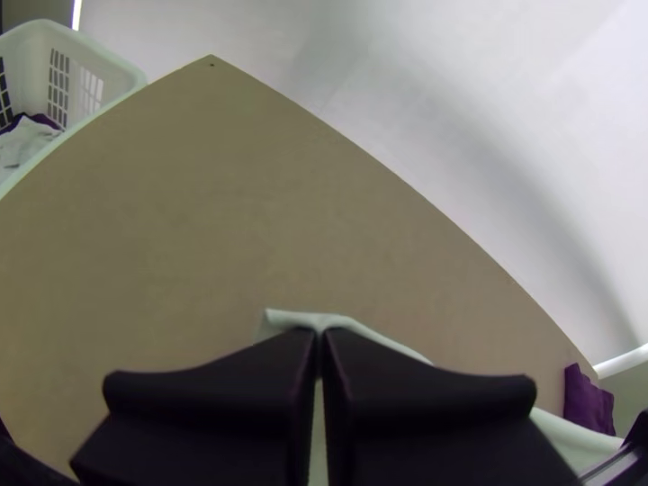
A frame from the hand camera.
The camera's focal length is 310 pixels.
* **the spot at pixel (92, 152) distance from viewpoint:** 9.0 inches
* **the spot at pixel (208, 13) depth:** 14.4 inches
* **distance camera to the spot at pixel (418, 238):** 15.4 inches
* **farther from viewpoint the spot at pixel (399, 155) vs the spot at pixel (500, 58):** the spot at pixel (399, 155)
